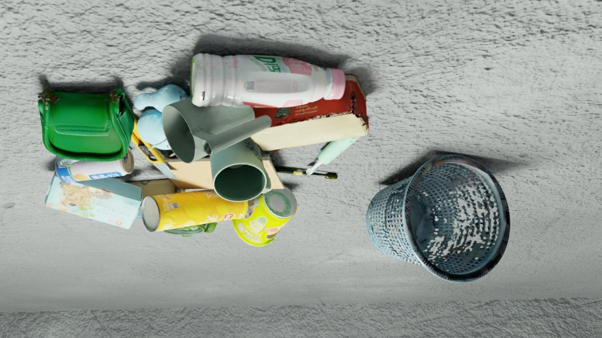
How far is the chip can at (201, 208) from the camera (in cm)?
116.4
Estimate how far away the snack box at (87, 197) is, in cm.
113.9
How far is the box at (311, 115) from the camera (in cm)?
84.7
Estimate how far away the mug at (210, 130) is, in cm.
78.9
